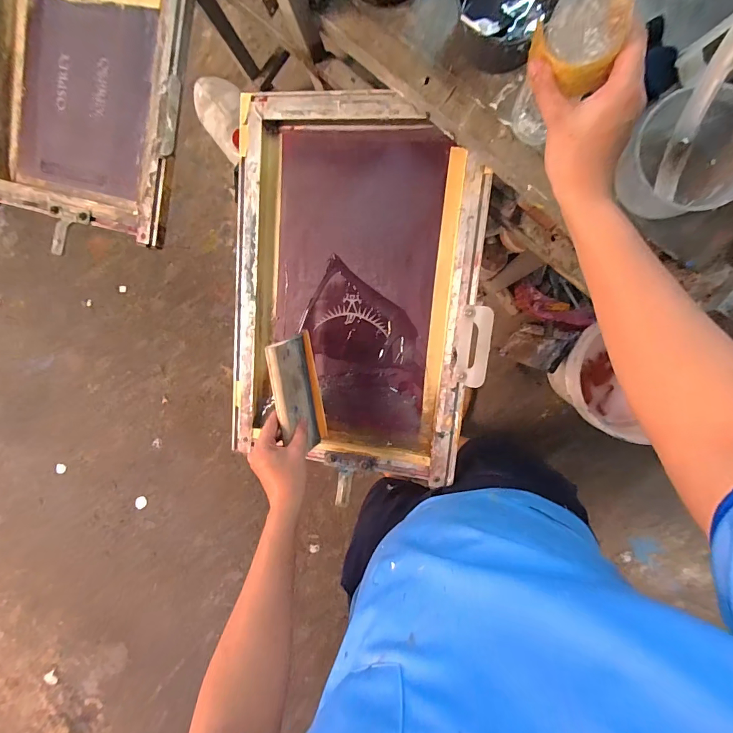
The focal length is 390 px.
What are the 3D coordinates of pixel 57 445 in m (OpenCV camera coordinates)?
(-1.219, 0.311, 1.535)

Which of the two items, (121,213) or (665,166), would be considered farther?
(121,213)

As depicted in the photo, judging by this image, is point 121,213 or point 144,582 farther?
point 144,582

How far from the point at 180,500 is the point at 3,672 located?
3.550ft

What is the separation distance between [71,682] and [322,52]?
224.8cm

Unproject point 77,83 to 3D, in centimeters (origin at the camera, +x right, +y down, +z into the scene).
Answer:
(-49.0, -47.9, 66.1)

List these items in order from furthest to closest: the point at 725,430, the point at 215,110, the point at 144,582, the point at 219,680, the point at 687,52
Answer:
the point at 144,582 → the point at 215,110 → the point at 687,52 → the point at 219,680 → the point at 725,430

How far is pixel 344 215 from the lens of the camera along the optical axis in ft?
2.081

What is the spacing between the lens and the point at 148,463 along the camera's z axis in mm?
1497

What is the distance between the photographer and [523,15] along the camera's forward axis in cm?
41.9

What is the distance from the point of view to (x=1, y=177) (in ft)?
2.266

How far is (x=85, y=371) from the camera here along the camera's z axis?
1.505 metres

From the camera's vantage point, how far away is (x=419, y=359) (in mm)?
639

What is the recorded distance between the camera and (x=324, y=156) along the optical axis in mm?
622

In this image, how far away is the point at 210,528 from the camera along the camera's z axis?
58.60 inches

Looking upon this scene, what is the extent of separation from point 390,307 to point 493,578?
0.436m

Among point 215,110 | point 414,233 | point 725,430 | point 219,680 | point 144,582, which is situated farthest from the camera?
point 144,582

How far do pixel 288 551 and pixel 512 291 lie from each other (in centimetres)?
102.7

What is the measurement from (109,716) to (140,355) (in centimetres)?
145.6

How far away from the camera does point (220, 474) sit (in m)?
1.457

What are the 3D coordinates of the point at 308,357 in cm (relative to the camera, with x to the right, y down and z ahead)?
(-9.5, -1.5, 63.5)

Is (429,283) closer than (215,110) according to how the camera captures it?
Yes

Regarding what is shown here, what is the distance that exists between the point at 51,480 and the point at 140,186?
1451 mm
